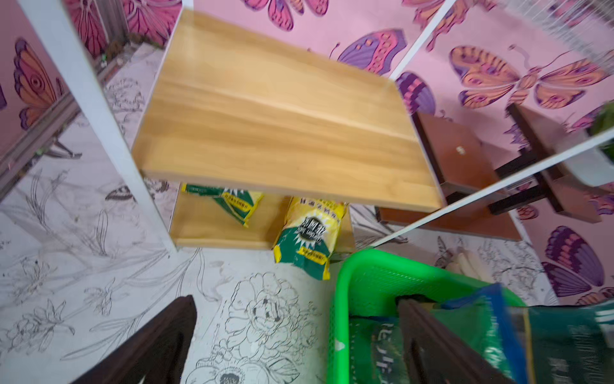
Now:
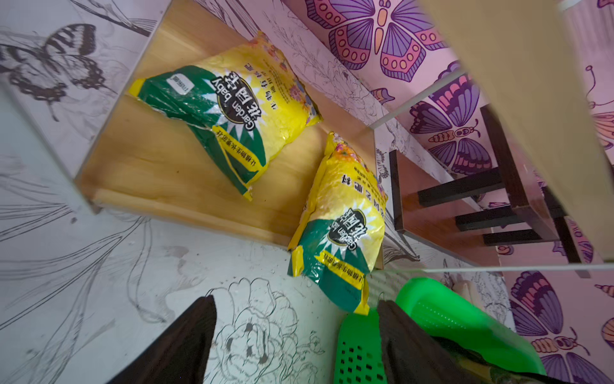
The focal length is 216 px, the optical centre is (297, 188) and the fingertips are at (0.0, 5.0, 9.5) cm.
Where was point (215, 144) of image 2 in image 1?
[224, 202]
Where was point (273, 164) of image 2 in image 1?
[261, 202]
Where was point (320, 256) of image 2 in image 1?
[301, 250]
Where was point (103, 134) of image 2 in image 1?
[175, 213]
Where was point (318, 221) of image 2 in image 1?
[286, 229]
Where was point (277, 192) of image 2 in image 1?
[267, 218]
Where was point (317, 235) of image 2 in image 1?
[288, 237]
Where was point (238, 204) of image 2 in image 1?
[244, 230]
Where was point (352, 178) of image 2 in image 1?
[308, 198]
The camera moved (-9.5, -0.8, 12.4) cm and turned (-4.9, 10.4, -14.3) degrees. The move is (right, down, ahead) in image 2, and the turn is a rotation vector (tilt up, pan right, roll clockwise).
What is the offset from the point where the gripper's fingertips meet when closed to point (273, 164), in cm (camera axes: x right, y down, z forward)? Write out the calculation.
Same point in image 1: (261, 202)
Lens distortion: small
Corrected for the turn = (261, 202) rotated by (4.9, -10.4, 14.3) degrees = (219, 169)
Disparity in x = 219 - 273 = -54 px
Pixels from centre = 219 - 297 = -78 px
Depth = (focal length * move right - pixels from centre * move ahead) / disparity = (216 * (-9.5) - (-78) * 12.4) / (-54) = (-2052 - (-967.2)) / (-54) = -1084.8 / (-54) = 20.1 cm
Right of the camera = (x - centre x) * depth / focal length = (273 - 297) * 20.1 / 216 = -2.2 cm
Down from the camera = (y - centre y) * depth / focal length = (164 - 188) * 20.1 / 216 = -2.2 cm
From the fingertips = (right, down, depth) - fingertips = (-2.2, -2.2, 20.1) - (0.0, 5.0, 9.5) = (-2.2, -7.2, 10.6) cm
Between the fingers? no
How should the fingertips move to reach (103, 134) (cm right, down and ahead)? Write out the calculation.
Same point in image 1: (175, 213)
Lens distortion: small, but non-square pixels can throw off triangulation
Depth: about 13.4 cm
Right of the camera: about -12.1 cm
Down from the camera: about -3.1 cm
From the fingertips = (right, down, depth) - fingertips = (-12.1, -3.1, 13.4) - (0.0, 5.0, 9.5) = (-12.1, -8.1, 3.9) cm
Between the fingers? no
